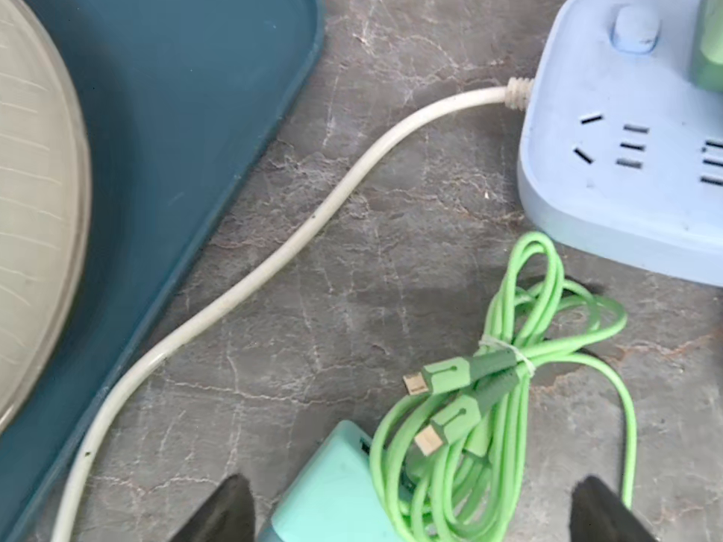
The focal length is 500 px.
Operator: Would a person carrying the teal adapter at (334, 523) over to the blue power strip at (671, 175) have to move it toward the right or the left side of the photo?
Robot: Right
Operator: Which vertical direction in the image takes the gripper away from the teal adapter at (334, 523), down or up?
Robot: Up
